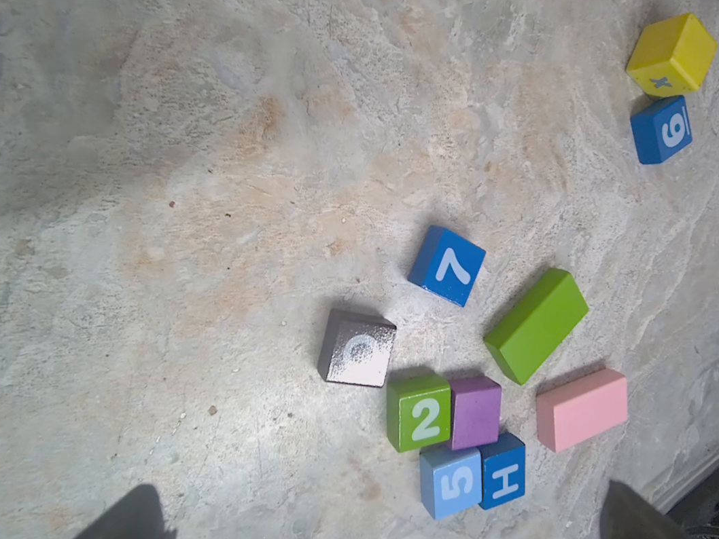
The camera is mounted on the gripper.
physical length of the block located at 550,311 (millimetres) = 61
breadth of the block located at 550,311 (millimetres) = 33
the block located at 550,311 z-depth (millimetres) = 251
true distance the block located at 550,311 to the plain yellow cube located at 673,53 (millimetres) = 147
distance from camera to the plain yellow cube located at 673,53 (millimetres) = 247
